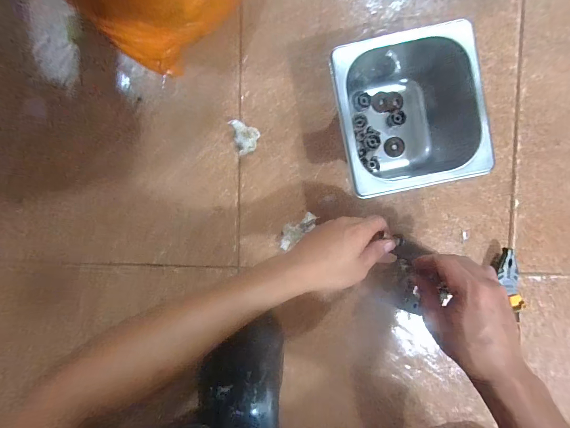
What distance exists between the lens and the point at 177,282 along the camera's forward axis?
16.84 inches

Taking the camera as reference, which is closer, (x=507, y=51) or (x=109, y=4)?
(x=109, y=4)

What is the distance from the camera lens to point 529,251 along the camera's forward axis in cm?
41.9

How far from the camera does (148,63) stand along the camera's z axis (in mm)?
406

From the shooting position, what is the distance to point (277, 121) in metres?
0.41

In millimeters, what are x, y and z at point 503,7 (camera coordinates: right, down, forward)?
(308, -290, 399)

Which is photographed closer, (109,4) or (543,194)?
(109,4)

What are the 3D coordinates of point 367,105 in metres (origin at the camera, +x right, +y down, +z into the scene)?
(0.116, -0.152, 0.400)

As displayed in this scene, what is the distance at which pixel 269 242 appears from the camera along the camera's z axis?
427mm

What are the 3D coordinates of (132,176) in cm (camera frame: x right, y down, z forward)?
(-22.6, -5.6, 42.1)

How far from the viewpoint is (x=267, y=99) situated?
415 millimetres

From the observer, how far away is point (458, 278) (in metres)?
0.27

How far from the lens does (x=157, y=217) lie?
42.8 centimetres

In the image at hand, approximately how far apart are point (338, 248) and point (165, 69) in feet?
1.15

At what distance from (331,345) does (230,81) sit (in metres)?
0.43

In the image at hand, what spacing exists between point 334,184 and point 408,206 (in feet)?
0.38

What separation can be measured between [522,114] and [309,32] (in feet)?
1.08

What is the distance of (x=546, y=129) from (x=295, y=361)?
0.50 metres

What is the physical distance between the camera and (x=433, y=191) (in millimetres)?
419

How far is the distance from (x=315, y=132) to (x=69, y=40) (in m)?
0.38
